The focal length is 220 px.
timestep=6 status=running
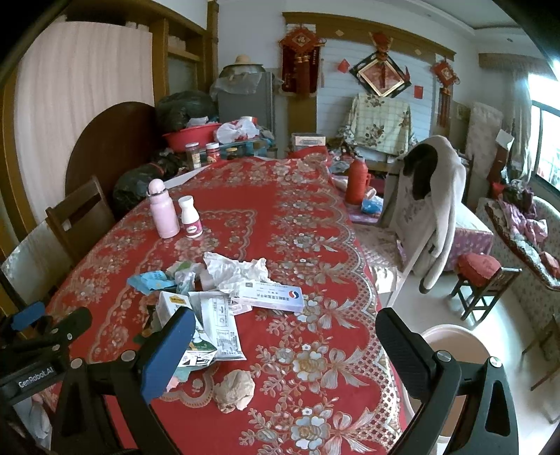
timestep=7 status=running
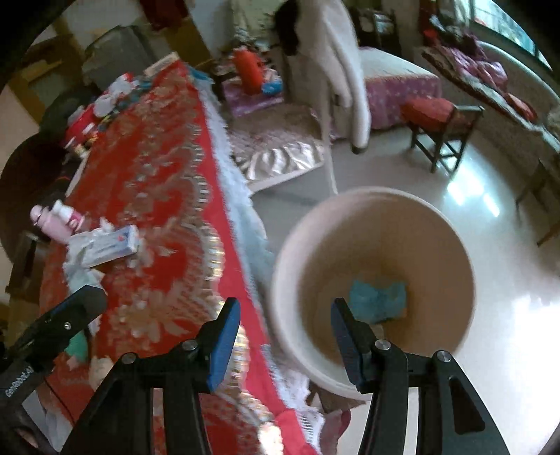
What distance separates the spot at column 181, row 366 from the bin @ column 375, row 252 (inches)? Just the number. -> 15.3
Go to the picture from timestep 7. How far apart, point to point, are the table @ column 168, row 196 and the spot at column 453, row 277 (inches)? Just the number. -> 17.4
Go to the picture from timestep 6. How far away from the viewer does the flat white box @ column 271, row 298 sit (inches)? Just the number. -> 13.6
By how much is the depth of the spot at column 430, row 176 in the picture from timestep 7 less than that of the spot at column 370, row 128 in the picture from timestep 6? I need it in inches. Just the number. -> 50.5
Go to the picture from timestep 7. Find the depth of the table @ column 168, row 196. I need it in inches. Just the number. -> 12.1
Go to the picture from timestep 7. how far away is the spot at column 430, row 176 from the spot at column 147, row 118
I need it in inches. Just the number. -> 57.4
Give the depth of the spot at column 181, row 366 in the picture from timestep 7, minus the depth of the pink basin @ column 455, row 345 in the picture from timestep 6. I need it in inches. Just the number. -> -11.1
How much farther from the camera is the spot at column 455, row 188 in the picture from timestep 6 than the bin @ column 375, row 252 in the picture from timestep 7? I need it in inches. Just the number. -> 5.7
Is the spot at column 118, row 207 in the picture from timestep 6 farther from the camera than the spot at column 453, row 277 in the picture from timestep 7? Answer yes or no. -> yes
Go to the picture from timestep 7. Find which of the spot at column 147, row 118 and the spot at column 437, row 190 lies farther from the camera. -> spot at column 437, row 190
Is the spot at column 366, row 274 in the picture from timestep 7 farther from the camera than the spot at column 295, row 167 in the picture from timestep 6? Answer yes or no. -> no
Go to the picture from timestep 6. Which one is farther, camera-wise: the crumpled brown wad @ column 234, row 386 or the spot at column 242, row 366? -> spot at column 242, row 366
